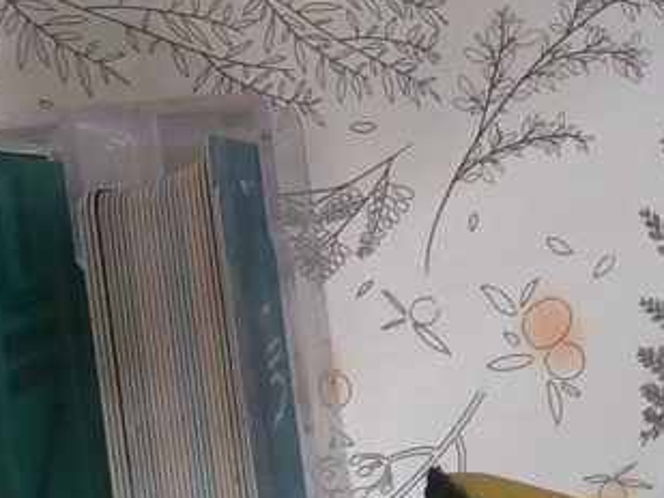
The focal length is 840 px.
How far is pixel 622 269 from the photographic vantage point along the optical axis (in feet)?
0.69

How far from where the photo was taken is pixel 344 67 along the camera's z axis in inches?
7.48

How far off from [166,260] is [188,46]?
0.07 m

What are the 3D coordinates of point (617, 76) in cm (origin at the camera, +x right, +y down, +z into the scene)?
(6.7, -4.1, 21.0)

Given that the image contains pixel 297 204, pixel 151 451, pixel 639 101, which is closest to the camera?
pixel 151 451

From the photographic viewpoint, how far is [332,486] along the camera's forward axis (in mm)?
191

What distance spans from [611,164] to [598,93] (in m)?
0.02

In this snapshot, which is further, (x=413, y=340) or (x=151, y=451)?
(x=413, y=340)

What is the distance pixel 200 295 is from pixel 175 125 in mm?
62

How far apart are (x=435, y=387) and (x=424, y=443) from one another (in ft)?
0.04

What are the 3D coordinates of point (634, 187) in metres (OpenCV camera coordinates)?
(0.071, -0.015, 0.211)

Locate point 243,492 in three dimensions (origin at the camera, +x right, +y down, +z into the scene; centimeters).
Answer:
(-1.4, 3.7, 13.1)

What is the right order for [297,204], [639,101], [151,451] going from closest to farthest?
[151,451], [297,204], [639,101]

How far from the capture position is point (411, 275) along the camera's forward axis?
195mm

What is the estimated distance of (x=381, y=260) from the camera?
0.19 metres

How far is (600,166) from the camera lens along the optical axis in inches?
8.21

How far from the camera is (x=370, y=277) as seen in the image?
19.2 centimetres

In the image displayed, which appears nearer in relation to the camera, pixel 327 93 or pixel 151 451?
pixel 151 451

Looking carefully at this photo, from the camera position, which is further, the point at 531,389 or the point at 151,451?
the point at 531,389

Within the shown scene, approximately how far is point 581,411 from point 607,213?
0.152 ft

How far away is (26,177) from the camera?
0.13m

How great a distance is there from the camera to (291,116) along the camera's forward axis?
0.19 m

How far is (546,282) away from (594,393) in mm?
29
